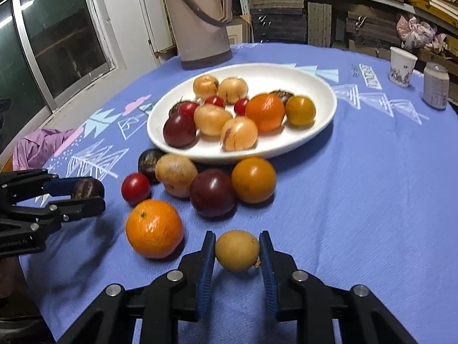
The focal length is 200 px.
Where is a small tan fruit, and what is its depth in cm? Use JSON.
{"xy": [237, 250], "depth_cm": 10.8}
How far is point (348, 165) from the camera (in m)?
0.189
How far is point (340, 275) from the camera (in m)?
0.124
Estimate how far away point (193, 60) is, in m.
0.476
